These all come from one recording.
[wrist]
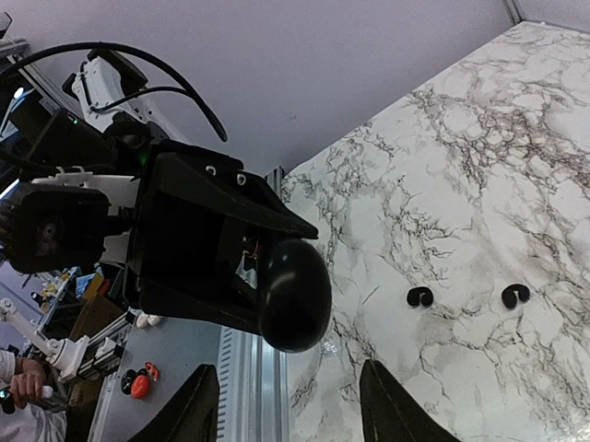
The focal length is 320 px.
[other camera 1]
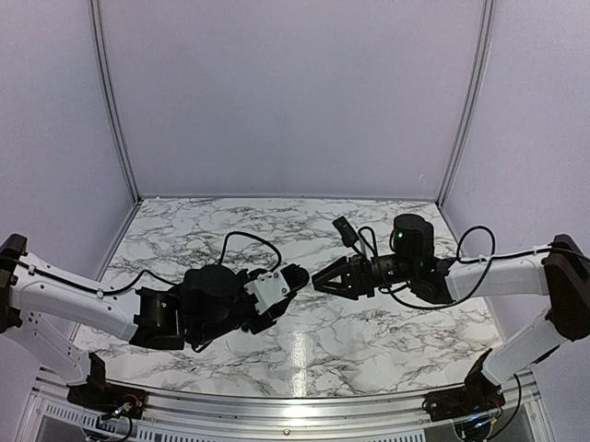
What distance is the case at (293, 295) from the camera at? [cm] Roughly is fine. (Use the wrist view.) It's 10 cm away.
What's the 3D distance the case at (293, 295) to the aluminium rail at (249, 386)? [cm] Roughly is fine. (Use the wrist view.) That's roughly 33 cm.
